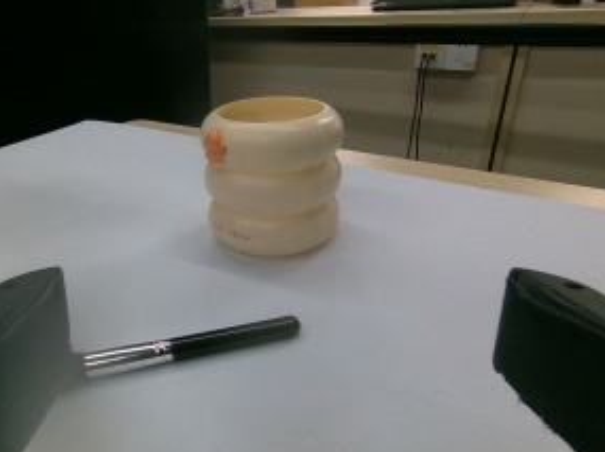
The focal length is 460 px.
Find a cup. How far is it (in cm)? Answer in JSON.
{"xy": [270, 136], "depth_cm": 29.5}
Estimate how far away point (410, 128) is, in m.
1.485
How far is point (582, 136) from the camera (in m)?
1.264
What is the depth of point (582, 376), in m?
0.072
